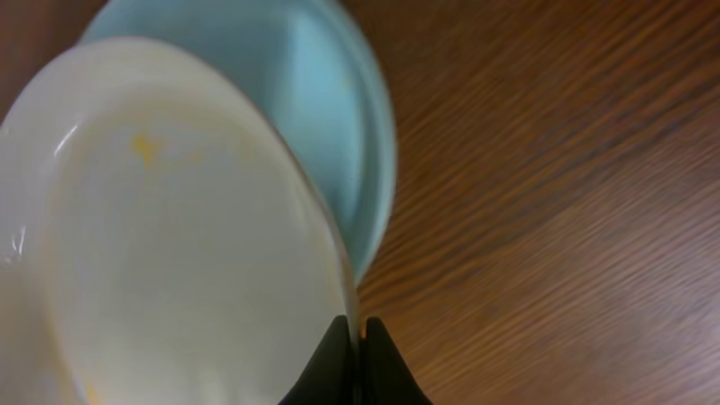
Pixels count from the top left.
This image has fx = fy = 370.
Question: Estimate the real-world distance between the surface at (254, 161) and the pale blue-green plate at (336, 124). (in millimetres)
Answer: Going straight from the surface at (254, 161) to the pale blue-green plate at (336, 124) covers 61 mm.

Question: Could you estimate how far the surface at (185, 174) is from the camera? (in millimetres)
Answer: Seen from the camera, the surface at (185, 174) lies at a depth of 126 mm.

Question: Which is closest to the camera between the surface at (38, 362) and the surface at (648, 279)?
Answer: Between the surface at (648, 279) and the surface at (38, 362), the nearer to the camera turns out to be the surface at (648, 279).

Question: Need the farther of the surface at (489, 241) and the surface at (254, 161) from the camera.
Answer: Checking the surface at (489, 241) against the surface at (254, 161), the farther from the camera turns out to be the surface at (489, 241).

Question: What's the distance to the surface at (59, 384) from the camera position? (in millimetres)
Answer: The z-distance from the camera to the surface at (59, 384) is 155 mm.

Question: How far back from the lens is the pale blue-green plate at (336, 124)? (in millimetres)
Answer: Measured from the camera, the pale blue-green plate at (336, 124) is 168 mm away.

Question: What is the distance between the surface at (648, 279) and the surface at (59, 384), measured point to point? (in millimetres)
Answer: As the crow flies, the surface at (648, 279) to the surface at (59, 384) is 242 mm.

